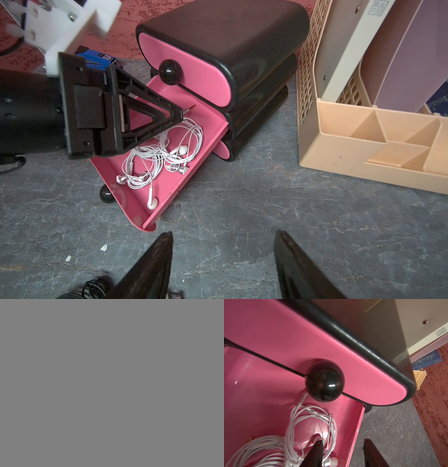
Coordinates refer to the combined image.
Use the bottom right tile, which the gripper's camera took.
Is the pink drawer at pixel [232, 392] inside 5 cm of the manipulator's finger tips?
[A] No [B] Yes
A
